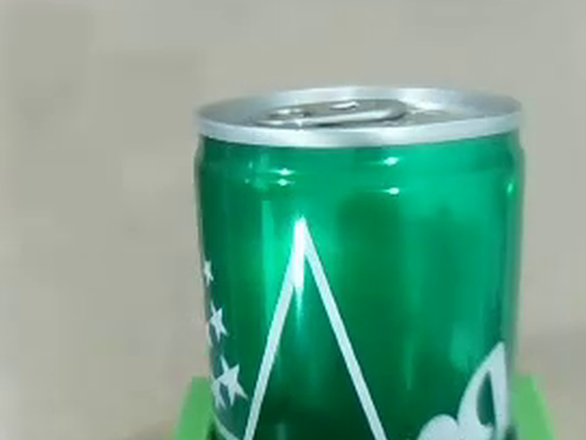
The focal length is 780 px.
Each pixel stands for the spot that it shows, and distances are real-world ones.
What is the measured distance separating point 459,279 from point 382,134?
23mm

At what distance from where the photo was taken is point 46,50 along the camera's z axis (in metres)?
0.390

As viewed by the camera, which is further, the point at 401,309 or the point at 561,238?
the point at 561,238

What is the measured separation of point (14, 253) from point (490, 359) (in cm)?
36.8

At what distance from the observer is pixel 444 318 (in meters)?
0.103

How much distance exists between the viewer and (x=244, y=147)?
10.2cm

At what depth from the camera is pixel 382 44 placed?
361 mm

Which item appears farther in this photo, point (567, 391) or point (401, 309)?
point (567, 391)

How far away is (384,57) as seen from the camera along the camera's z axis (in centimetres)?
36.3

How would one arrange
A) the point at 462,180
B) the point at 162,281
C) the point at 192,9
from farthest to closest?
the point at 162,281 > the point at 192,9 > the point at 462,180

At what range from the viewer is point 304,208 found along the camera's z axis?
0.099m

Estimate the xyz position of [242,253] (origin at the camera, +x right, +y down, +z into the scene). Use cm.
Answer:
(-0.7, 0.5, 10.6)

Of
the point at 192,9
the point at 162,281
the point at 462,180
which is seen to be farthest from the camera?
the point at 162,281

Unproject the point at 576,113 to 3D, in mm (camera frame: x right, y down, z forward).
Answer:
(135, -50, 354)

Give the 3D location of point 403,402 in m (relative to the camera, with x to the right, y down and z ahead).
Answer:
(0.015, 0.025, 0.104)

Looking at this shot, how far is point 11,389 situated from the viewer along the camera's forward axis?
45.4 centimetres

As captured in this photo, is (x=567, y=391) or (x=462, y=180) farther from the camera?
(x=567, y=391)

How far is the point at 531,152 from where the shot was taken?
14.29 inches

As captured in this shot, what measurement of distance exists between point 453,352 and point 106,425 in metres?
0.383

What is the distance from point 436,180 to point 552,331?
31.6cm

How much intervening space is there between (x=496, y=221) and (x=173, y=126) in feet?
0.987

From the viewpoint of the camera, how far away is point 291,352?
0.105 meters

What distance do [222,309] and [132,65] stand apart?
296 mm
